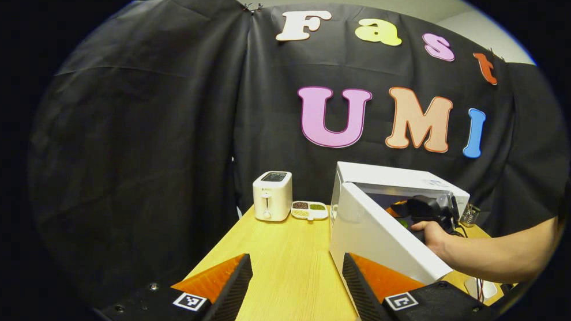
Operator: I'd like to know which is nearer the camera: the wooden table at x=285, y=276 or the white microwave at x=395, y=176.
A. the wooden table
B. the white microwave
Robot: A
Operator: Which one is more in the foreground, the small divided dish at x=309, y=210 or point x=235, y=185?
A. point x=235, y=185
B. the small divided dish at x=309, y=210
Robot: B
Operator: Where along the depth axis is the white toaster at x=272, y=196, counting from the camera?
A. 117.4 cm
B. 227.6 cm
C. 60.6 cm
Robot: C
